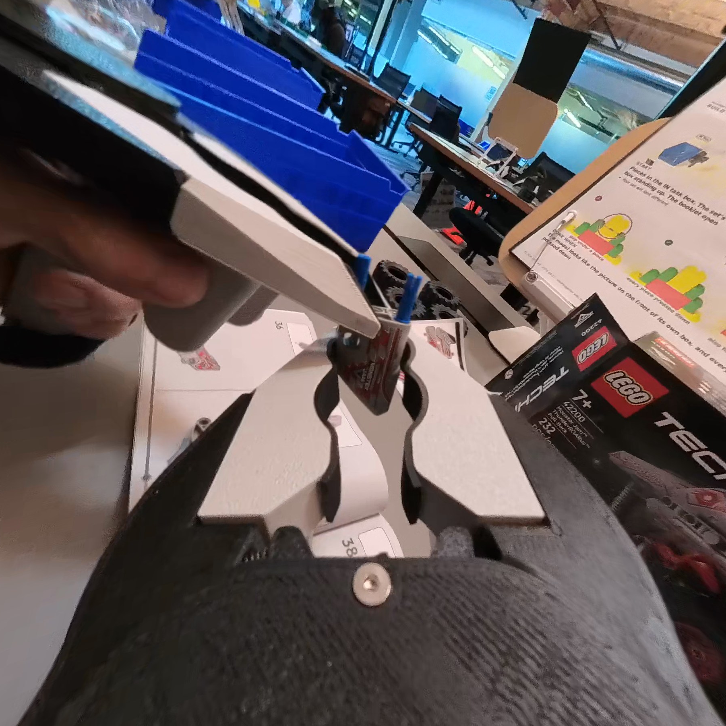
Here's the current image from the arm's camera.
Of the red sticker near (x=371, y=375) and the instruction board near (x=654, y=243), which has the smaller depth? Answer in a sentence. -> For the red sticker near (x=371, y=375) versus the instruction board near (x=654, y=243), closer to the camera is the red sticker.
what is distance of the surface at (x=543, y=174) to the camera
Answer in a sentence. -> The range from the camera to the surface at (x=543, y=174) is 195.9 cm.
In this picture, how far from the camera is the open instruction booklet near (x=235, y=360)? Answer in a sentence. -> The z-distance from the camera to the open instruction booklet near (x=235, y=360) is 23.8 cm.
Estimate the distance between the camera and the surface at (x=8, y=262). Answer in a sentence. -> The surface at (x=8, y=262) lies at roughly 11.5 cm from the camera.
